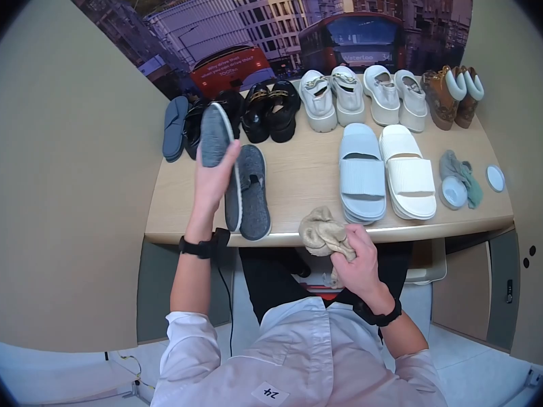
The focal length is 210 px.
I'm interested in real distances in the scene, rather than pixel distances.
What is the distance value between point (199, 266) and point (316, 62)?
2.309 feet

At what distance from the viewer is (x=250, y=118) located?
0.54m

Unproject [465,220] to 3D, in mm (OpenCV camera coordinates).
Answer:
(499, 40, 363)

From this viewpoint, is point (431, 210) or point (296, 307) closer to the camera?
point (431, 210)

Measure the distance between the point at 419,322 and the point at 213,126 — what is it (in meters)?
1.29

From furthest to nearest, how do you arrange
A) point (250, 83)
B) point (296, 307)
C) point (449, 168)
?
point (250, 83), point (296, 307), point (449, 168)

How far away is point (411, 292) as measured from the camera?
87.4cm

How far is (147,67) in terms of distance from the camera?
54.6 cm

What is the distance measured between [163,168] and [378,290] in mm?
747

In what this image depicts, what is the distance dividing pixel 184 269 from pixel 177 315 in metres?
0.10

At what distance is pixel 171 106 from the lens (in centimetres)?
69.9

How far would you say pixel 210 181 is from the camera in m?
0.35

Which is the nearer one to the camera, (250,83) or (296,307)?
(296,307)

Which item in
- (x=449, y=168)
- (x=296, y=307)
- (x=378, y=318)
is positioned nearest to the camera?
(x=378, y=318)

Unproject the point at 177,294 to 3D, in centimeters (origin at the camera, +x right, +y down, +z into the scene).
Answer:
(-18.6, 17.7, 35.4)

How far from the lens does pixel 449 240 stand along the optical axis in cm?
66.9

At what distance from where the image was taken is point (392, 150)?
0.42 metres

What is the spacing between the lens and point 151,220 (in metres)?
0.64

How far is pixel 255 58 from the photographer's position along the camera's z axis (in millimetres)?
586

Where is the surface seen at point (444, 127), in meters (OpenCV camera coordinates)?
(0.515, -0.234, 0.434)

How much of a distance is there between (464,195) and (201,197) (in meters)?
0.61

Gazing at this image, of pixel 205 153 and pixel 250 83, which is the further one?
pixel 250 83

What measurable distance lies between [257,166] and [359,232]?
11.62 inches
